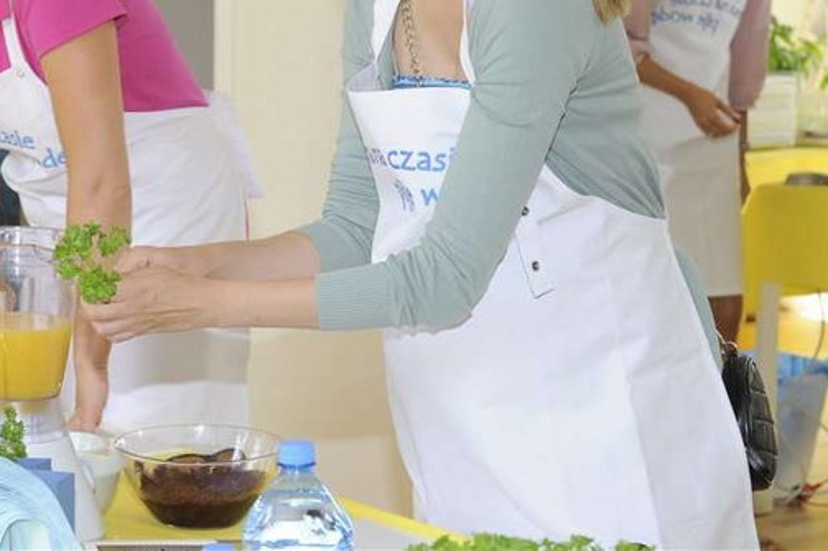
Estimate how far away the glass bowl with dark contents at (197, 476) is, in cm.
190.1
